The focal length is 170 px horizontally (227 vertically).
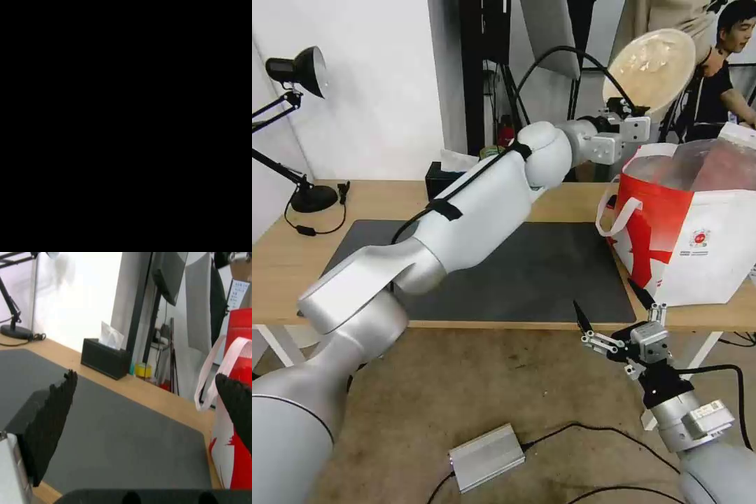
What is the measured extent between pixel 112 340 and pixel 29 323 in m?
0.625

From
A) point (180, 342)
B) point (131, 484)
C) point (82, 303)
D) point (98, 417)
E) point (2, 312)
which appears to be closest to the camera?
point (131, 484)

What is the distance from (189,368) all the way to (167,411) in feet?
8.576

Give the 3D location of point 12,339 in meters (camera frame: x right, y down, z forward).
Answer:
(-0.542, -0.137, 0.840)

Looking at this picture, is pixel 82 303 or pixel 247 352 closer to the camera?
pixel 247 352

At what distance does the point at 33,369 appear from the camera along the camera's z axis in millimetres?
614

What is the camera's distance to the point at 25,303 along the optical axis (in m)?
1.072

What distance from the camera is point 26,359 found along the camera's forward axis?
2.205 ft

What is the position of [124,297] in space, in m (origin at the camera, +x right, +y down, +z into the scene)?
(-0.006, -0.351, 0.991)

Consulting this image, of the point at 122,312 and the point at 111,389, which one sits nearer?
the point at 111,389

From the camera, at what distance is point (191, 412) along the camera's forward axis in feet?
2.299

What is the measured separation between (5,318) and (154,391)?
3.416ft

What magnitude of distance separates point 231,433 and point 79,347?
2.851ft

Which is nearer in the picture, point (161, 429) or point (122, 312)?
point (161, 429)

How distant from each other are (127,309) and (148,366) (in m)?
0.313

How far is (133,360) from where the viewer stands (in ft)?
3.962

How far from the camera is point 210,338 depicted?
1.627m

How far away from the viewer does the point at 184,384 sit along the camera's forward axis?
311.8 cm

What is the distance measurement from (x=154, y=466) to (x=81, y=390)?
316mm

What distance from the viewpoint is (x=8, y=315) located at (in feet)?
3.724

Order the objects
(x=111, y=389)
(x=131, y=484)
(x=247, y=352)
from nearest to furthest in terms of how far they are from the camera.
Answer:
(x=247, y=352) → (x=131, y=484) → (x=111, y=389)

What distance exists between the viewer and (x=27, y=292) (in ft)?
3.470

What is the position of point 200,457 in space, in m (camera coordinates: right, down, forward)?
(0.198, 0.159, 0.443)
